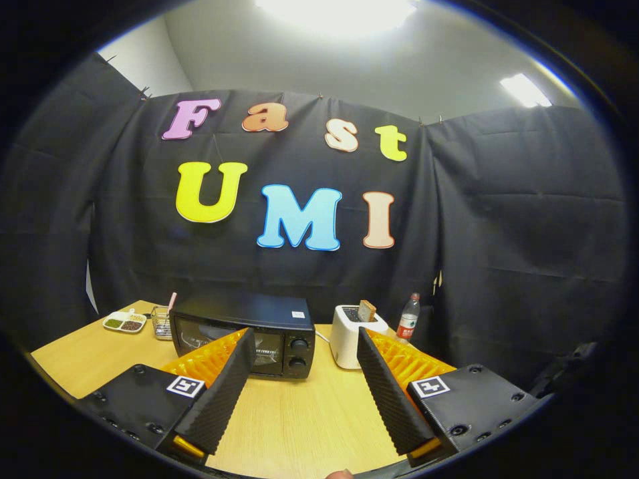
The real-world distance between pixel (190, 363) and pixel (442, 227) is approximately 108.5 cm.
The real-world distance between pixel (216, 279) and pixel (393, 261) is approximately 81.1 cm.
The real-world distance between pixel (246, 99) and pixel (313, 349) is approximately 133.6 cm.
Relative to the camera, pixel (246, 99) sits at a depth of 93.3 cm.
